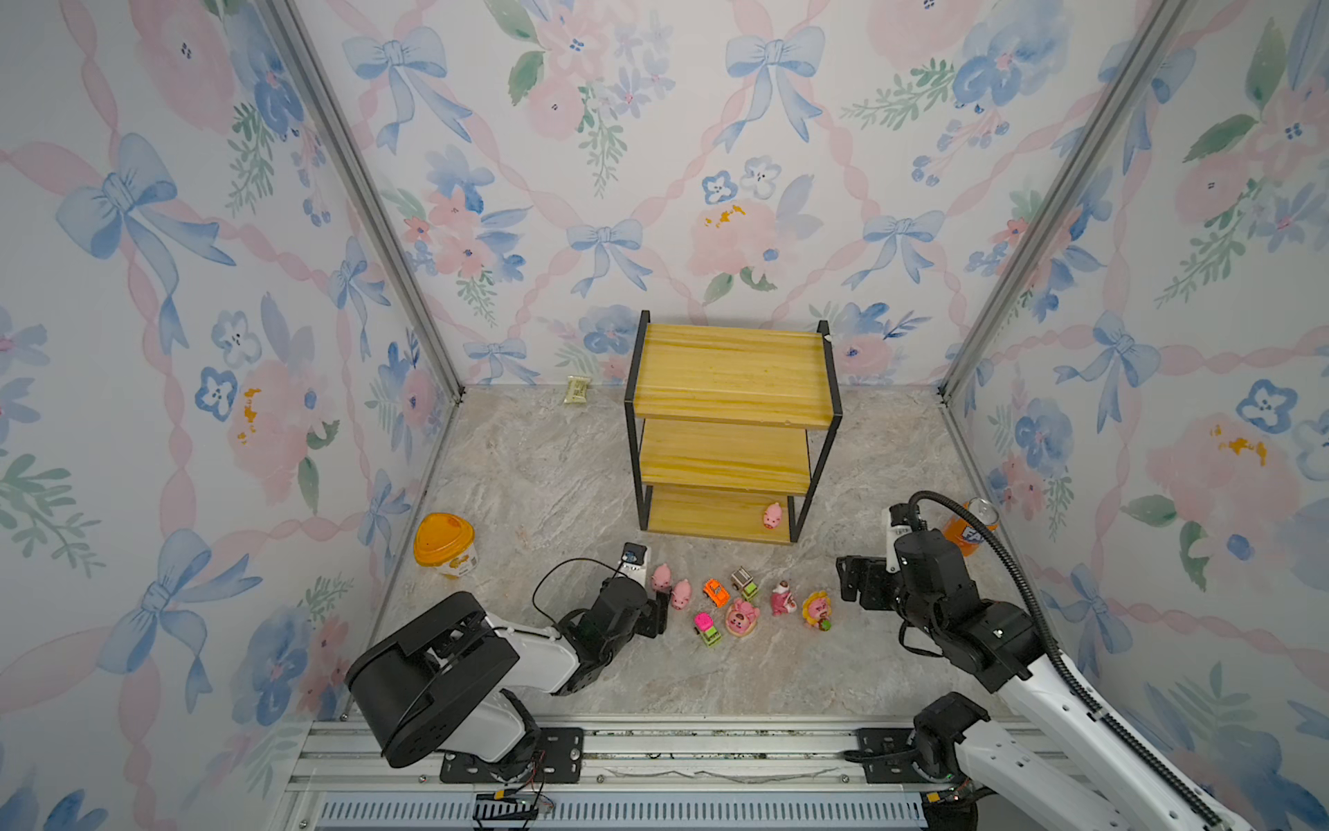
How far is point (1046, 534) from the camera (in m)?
0.938
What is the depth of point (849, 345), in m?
1.170
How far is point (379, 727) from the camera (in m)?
0.431
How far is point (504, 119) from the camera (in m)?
0.817
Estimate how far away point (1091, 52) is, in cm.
74.7
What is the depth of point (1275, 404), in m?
0.578
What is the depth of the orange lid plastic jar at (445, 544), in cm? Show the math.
Physical size ≈ 11.0 cm
Endpoints: (445, 512), (445, 577)
Apparent size = 577 - 512 = 65 px
Focal length ≈ 520 px
Distance = focal length · physical size / apparent size = 520 · 11.0 / 65 = 88.0 cm
